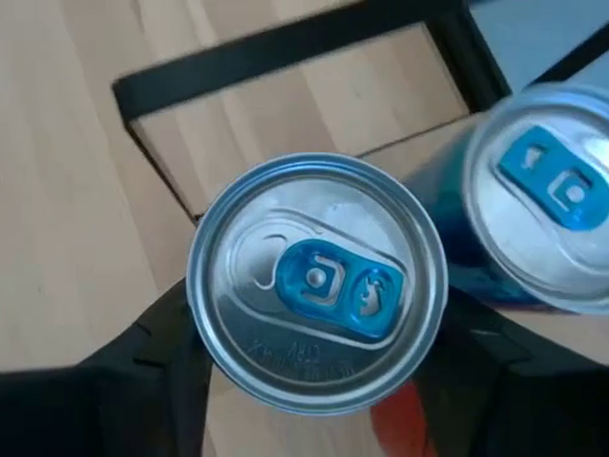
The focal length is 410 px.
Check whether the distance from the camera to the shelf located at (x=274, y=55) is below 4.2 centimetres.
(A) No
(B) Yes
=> A
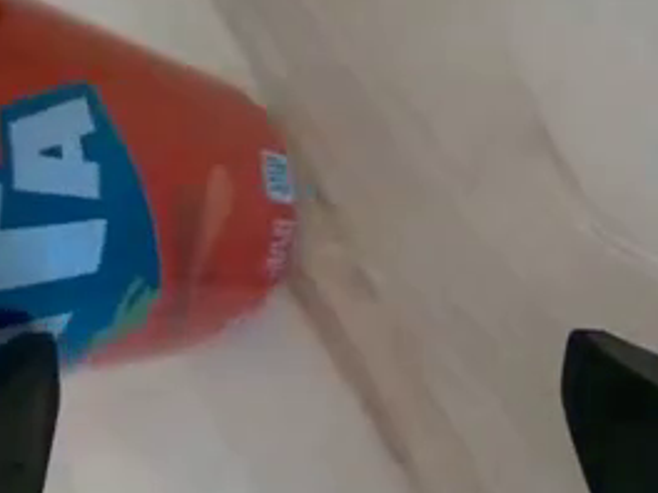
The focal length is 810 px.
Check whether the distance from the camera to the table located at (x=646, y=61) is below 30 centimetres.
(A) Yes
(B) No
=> A
